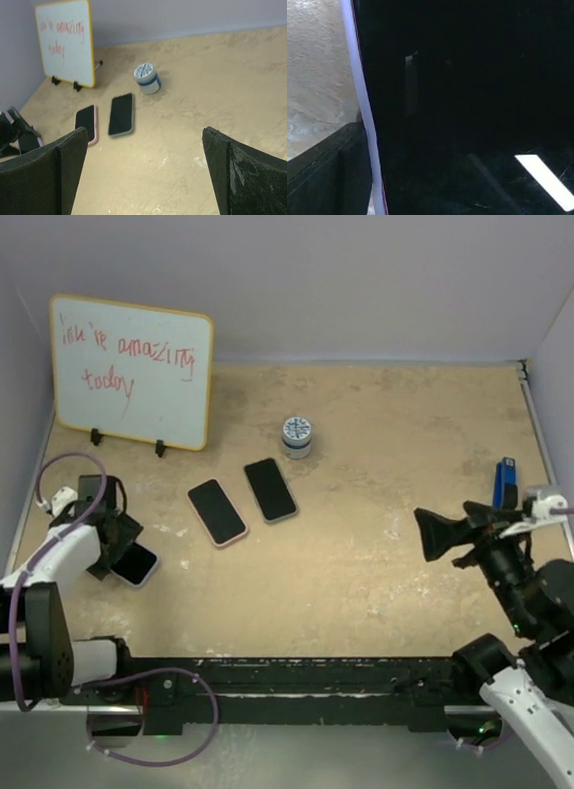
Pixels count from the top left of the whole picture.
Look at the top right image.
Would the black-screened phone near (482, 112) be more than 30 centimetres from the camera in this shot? No.
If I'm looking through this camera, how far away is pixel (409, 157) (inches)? About 5.9 inches.
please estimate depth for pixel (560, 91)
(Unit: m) About 0.135 metres.
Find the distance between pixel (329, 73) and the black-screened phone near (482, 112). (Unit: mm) About 49 millimetres.
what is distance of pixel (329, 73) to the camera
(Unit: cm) About 15.1 centimetres.
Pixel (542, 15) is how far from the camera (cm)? About 12.7 centimetres.
